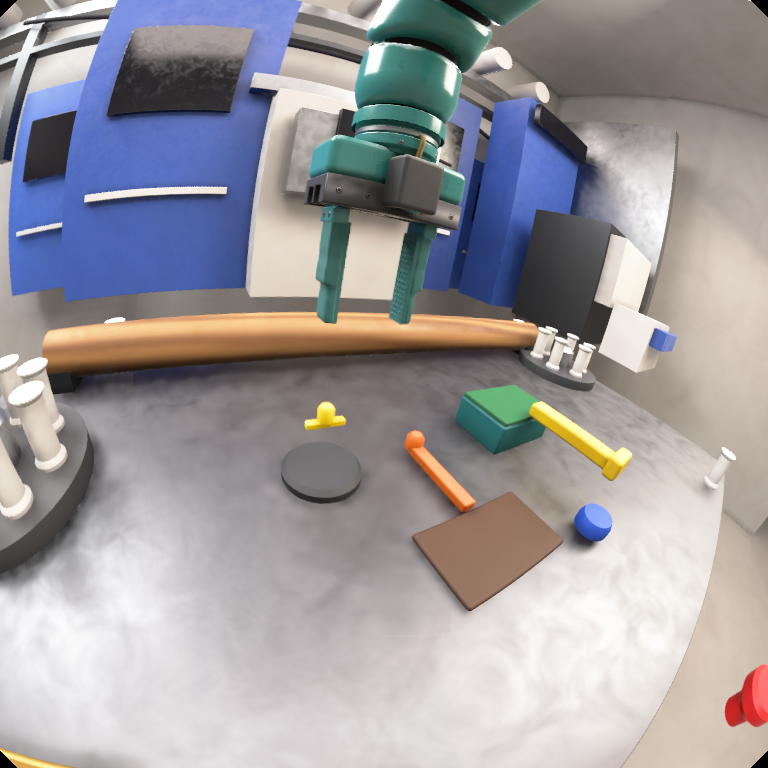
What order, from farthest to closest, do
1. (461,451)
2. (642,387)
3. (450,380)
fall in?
(642,387) → (450,380) → (461,451)

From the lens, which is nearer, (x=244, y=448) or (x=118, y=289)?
(x=244, y=448)

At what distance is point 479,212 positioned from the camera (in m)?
1.76

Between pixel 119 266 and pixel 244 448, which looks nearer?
pixel 244 448

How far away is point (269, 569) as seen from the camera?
23.8 centimetres

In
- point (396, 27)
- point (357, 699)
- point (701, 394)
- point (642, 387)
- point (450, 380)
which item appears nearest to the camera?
point (396, 27)

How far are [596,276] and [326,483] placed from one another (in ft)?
5.05

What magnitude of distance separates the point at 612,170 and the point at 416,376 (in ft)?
7.46

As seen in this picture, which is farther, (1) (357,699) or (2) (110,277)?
(2) (110,277)

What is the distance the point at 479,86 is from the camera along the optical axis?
1.43 m

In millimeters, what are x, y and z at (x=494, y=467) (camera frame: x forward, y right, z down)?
(429, 158, 119)

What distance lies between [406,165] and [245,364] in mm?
515

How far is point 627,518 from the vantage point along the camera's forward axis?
346 millimetres

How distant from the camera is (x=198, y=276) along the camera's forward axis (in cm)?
105.6

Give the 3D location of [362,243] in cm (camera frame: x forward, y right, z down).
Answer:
(116.2, -8.4, -54.6)

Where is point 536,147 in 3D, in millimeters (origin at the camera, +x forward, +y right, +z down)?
(1399, 915, -1420)

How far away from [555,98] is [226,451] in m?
3.87

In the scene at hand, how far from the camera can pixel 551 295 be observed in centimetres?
148.1

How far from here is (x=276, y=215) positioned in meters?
0.96

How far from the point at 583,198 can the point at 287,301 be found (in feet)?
7.32

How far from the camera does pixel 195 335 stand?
46.2cm

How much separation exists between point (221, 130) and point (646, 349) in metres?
1.99

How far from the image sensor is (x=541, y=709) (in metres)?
0.14
